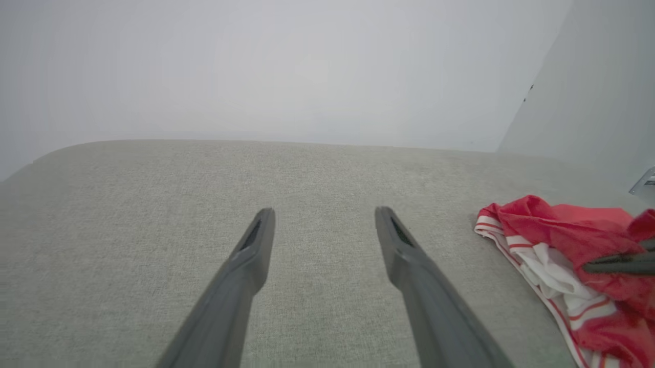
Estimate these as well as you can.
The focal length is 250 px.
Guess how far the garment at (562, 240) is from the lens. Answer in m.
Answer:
0.211 m
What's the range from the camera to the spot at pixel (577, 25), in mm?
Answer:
578 mm
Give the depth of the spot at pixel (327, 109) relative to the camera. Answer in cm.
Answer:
58.7 cm
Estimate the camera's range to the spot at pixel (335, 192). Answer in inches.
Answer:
12.3 in
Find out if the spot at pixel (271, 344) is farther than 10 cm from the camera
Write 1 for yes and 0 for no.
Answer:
1
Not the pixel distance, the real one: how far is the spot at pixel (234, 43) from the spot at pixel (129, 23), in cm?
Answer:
17.7 cm
